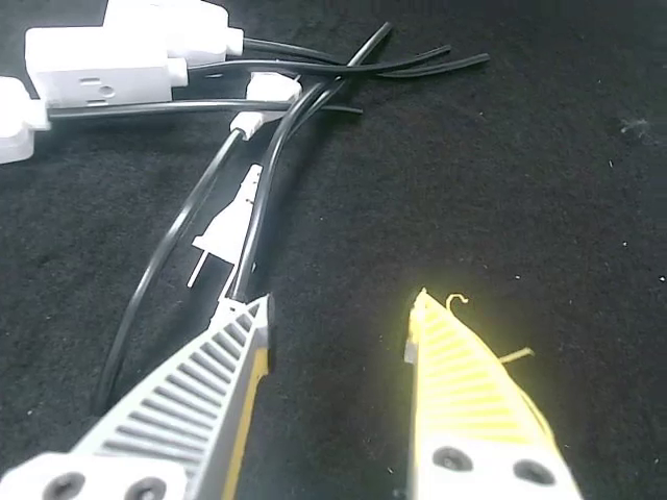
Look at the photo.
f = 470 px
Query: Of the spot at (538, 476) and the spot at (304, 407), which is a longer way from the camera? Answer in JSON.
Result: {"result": "spot at (304, 407)"}
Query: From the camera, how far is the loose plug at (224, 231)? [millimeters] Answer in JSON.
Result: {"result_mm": 173}
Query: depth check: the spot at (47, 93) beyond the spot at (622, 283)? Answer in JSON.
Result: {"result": false}
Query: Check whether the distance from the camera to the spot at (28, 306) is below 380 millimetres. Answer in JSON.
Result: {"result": true}
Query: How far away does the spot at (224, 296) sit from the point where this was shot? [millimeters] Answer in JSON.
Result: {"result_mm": 174}
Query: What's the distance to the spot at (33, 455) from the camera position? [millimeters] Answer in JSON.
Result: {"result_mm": 148}
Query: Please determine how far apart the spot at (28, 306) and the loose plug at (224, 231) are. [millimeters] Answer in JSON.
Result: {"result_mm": 71}
